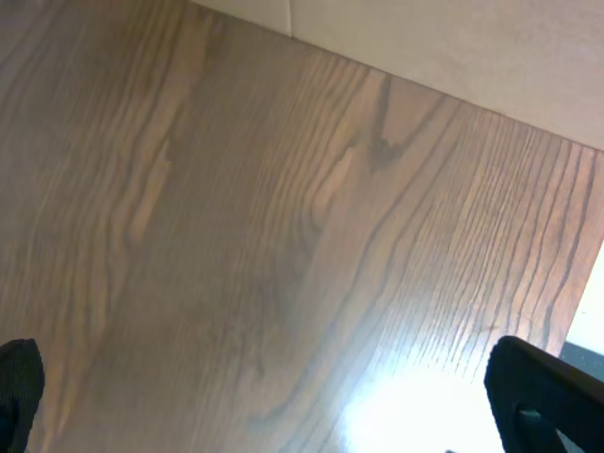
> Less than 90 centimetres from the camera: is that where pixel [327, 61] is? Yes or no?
yes
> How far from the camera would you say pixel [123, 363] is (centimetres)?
42.8
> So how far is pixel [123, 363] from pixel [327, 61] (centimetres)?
39.8
